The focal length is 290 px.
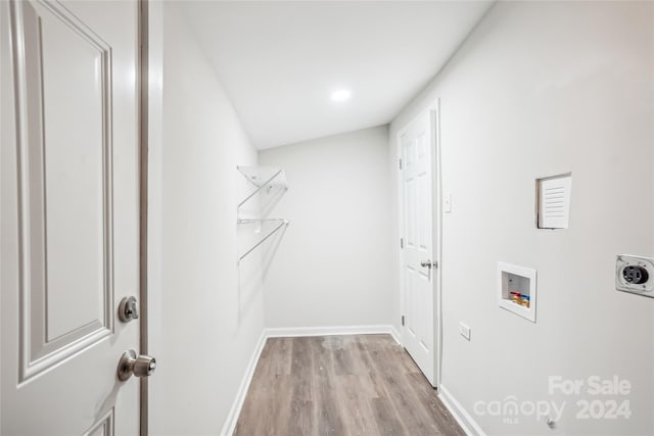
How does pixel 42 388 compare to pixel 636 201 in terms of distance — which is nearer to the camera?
pixel 42 388

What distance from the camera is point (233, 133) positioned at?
6.62 ft

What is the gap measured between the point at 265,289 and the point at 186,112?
7.89 feet

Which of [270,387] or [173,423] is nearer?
[173,423]

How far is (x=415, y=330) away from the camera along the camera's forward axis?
99.7 inches

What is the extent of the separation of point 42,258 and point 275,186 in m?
2.69

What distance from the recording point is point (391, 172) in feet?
10.6

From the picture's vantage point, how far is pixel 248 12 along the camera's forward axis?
1.19m

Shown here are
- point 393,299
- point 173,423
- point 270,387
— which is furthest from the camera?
point 393,299

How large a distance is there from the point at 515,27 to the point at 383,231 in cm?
228

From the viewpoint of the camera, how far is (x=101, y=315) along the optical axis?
2.02 ft

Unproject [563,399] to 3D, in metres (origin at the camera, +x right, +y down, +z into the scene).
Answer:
(0.91, 0.70, 1.11)

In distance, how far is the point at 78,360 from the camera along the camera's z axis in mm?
550

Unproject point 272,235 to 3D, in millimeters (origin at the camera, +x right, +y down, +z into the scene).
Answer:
(-617, 196, 3248)

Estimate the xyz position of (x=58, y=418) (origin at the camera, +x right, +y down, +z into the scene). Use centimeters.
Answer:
(-47, 35, 50)

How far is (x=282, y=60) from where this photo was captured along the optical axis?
5.19ft

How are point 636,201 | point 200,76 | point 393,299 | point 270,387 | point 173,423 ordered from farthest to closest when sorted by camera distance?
point 393,299
point 270,387
point 200,76
point 173,423
point 636,201

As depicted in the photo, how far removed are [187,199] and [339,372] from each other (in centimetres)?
200

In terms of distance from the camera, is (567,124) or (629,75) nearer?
(629,75)

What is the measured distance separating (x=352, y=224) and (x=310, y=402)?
1.83 m

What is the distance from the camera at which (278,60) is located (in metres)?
1.57

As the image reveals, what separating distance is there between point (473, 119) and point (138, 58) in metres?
1.63

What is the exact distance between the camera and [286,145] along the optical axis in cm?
325
